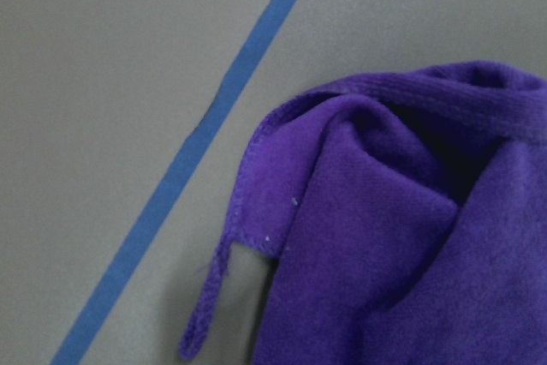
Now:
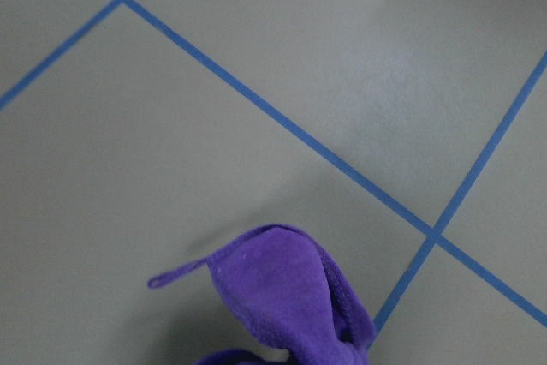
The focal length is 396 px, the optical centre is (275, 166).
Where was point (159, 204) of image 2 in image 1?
out of view
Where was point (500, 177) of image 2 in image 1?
out of view
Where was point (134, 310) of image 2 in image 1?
out of view
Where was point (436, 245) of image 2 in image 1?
out of view
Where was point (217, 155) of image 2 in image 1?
out of view
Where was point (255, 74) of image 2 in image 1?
out of view
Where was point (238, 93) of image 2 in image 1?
out of view
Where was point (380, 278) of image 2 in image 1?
out of view
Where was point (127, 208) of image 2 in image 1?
out of view
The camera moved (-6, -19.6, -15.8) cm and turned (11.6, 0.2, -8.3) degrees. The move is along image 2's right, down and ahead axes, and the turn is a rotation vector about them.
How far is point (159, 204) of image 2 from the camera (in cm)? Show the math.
Match in image 1: out of view, so can't triangulate
Depth by eye ≈ 36.5 cm
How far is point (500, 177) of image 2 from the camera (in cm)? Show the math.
Match in image 1: out of view, so can't triangulate
Depth by eye ≈ 40.2 cm
